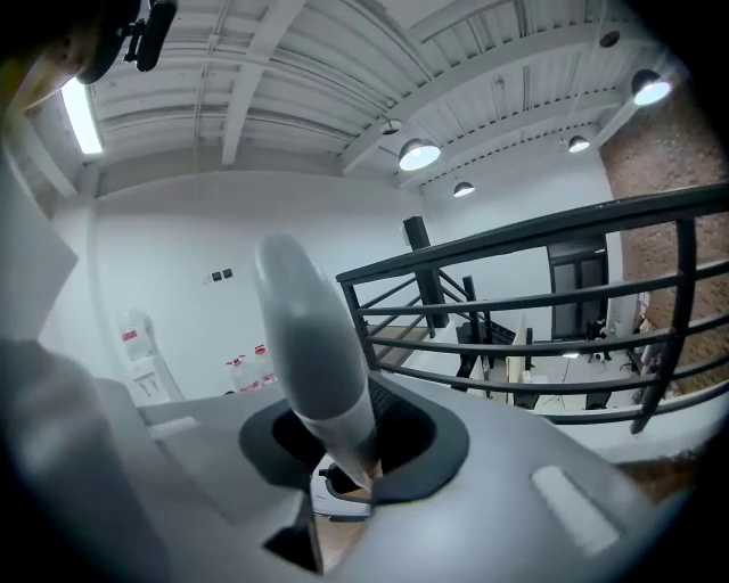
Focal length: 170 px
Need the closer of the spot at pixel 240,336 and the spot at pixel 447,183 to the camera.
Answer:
The spot at pixel 240,336.
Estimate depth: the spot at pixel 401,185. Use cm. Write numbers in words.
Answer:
Three hundred eighty-seven centimetres.
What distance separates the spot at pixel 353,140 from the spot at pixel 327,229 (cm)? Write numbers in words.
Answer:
One hundred fifty-three centimetres.
